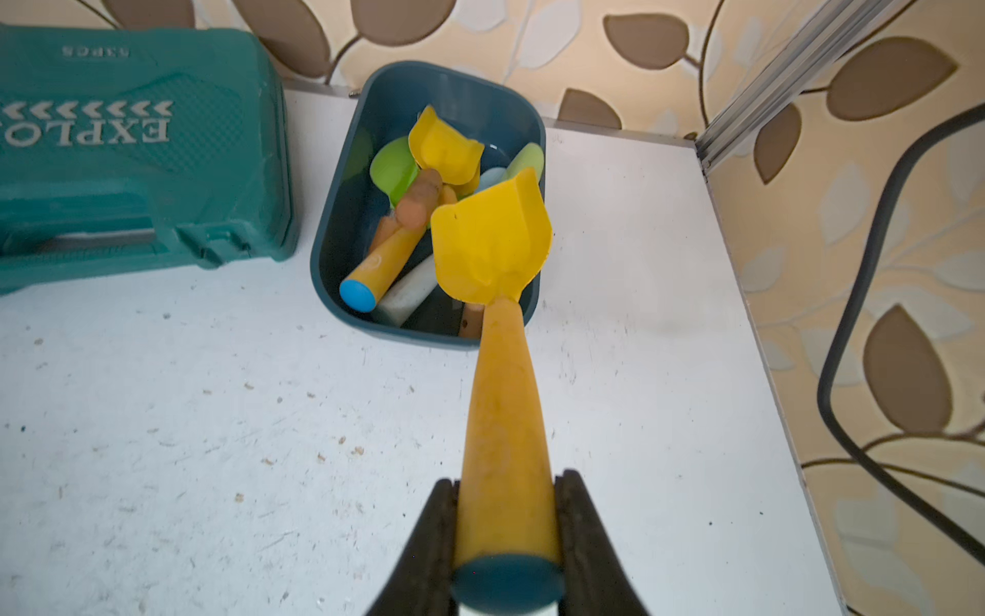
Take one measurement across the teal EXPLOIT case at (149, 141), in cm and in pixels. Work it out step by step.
True span ≈ 18.7 cm
Edges: (149, 31), (149, 269)
Apparent span = 269 - 31 = 238 px
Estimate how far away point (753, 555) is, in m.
0.315
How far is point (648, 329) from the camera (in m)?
0.371
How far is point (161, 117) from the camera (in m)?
0.257
